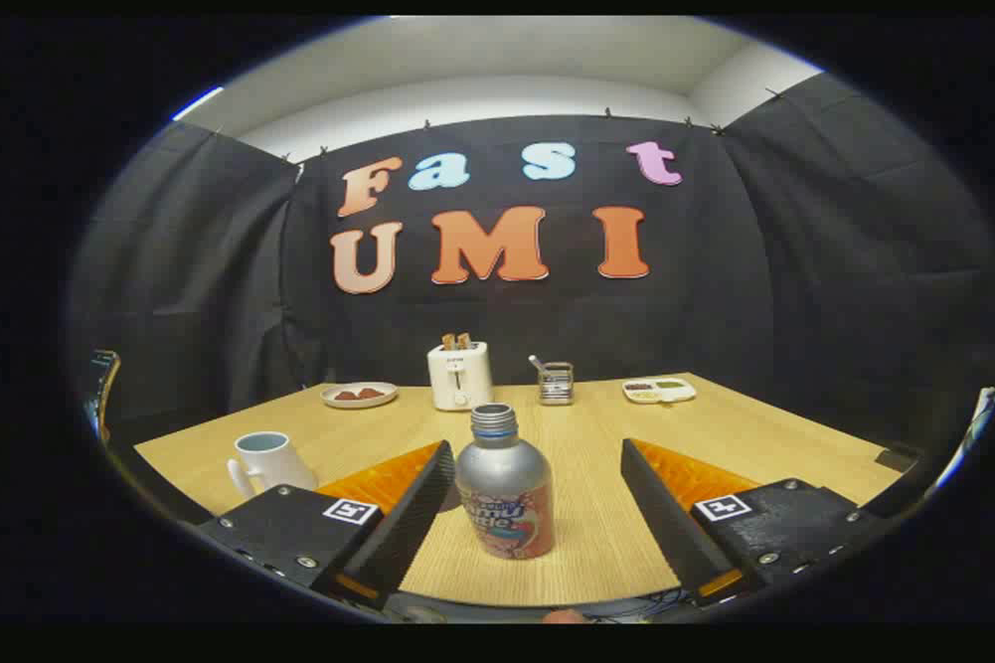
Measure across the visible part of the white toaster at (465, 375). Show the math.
Real span ≈ 13.2 cm
Edges: (431, 380), (490, 372)
Span in the image = √((490 - 431)² + (380 - 372)²) = 60 px
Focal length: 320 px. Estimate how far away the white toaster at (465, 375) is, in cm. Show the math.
Depth = focal length · real span / span in the image = 320 · 13.2 / 60 = 70.4 cm
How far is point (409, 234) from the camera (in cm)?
93.4
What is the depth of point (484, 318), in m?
0.940
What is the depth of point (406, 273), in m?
0.946
